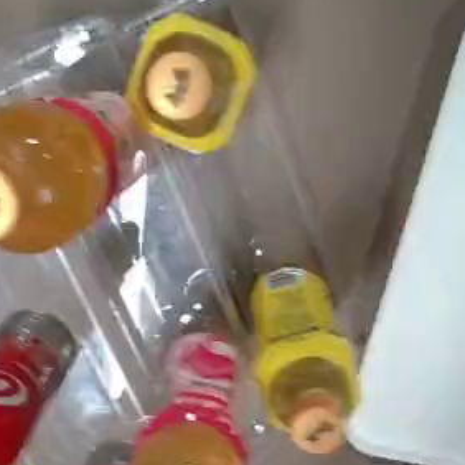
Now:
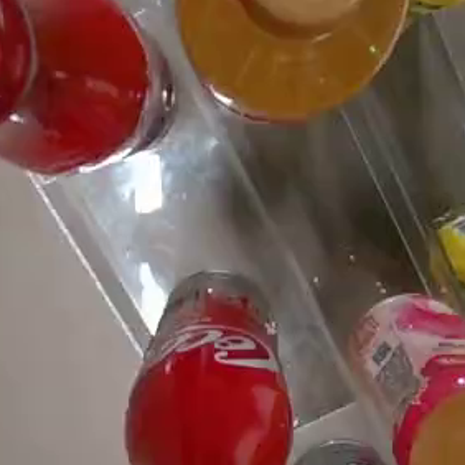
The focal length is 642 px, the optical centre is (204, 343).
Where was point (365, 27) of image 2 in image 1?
[58, 214]
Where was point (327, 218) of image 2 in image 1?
[175, 256]
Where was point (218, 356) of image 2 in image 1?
out of view
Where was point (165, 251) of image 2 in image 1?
out of view
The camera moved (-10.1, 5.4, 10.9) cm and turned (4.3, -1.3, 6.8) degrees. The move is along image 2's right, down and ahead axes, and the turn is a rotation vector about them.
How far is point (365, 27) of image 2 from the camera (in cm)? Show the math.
In image 1: (58, 214)
Lens distortion: small
Corrected for the turn = (58, 214) rotated by (-4.3, 1.3, -6.8) degrees = (64, 281)
Shift in x = 64 − 365 = -301 px
Pixels from centre = 64 − 204 = -140 px
Depth = (focal length × move right − pixels from centre × move ahead) / shift = (642 × (-10.1) − (-140) × 10.9) / (-301) = (-6484.2 − (-1526)) / (-301) = -4958.2 / (-301) = 16.5 cm
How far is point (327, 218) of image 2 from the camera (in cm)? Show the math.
In image 1: (175, 256)
Lens distortion: small
Corrected for the turn = (175, 256) rotated by (-4.3, 1.3, -6.8) degrees = (183, 308)
Shift in x = 183 − 327 = -144 px
Pixels from centre = 183 − 204 = -21 px
Depth = (focal length × move right − pixels from centre × move ahead) / shift = (642 × (-10.1) − (-21) × 10.9) / (-144) = (-6484.2 − (-228.9)) / (-144) = -6255.3 / (-144) = 43.4 cm
